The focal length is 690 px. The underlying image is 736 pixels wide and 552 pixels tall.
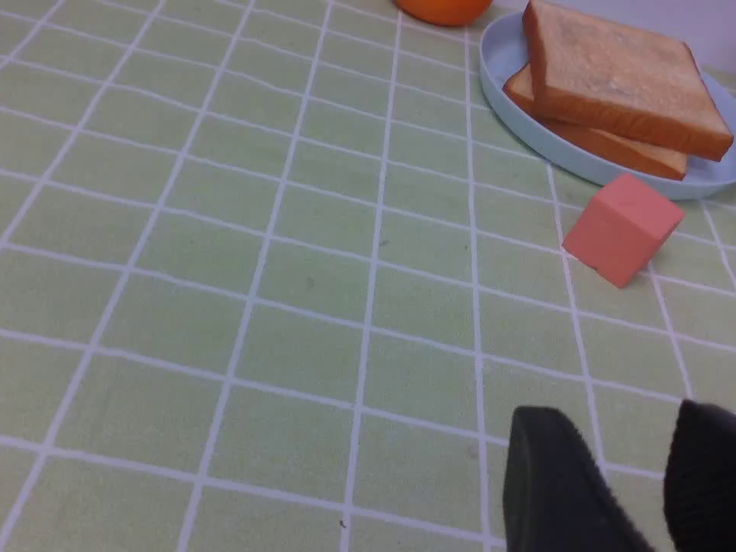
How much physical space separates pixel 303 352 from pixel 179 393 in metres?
0.049

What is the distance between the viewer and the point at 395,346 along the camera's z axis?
274 mm

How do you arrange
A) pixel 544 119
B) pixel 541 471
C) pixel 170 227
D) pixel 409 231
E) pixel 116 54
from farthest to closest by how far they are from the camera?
1. pixel 544 119
2. pixel 116 54
3. pixel 409 231
4. pixel 170 227
5. pixel 541 471

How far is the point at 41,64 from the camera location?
1.129 ft

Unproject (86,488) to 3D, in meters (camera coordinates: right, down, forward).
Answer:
(-0.084, 0.064, 0.206)

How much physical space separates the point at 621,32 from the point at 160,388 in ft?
1.224

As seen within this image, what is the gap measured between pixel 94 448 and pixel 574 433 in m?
0.163

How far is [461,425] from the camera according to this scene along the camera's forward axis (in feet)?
0.839

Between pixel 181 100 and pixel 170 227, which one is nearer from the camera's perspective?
pixel 170 227

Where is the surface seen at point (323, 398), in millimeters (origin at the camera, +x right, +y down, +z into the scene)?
(-16, 44, 249)

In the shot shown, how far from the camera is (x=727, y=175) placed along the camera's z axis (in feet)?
1.365

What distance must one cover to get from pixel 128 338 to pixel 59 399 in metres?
0.032

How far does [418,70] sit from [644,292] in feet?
0.638

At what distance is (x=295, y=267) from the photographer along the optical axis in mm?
290

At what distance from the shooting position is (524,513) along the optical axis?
0.097m

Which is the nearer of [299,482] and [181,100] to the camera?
[299,482]

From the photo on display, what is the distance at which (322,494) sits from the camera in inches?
8.79

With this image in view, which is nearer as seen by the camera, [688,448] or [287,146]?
[688,448]

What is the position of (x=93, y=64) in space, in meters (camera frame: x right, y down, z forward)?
(-0.141, -0.108, 0.354)

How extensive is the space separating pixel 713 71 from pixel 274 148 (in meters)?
0.389

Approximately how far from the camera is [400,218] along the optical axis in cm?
32.9

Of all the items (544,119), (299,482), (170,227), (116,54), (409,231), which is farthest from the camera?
(544,119)

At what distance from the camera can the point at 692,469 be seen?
10.8cm
